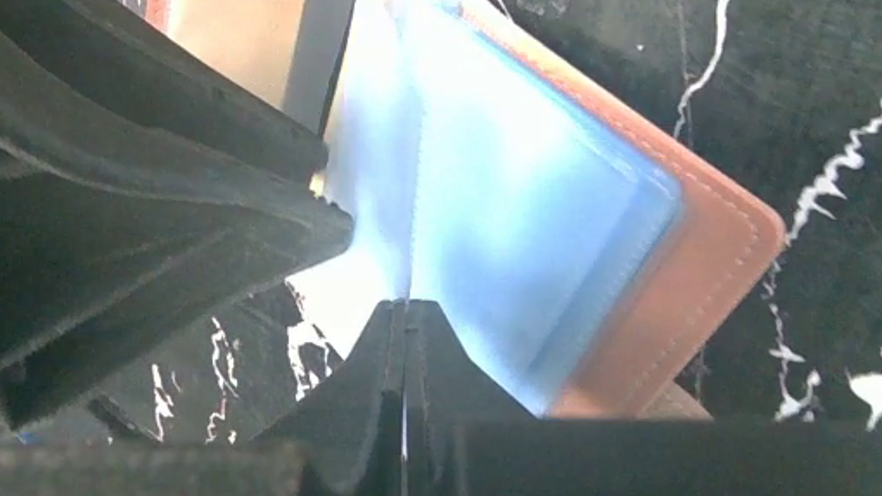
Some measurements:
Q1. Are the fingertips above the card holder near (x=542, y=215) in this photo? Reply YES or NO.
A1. NO.

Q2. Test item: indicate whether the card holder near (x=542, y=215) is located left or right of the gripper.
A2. Right.

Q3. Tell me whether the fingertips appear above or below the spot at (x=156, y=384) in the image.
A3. Above.

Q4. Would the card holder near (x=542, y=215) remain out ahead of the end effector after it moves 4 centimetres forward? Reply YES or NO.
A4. NO.

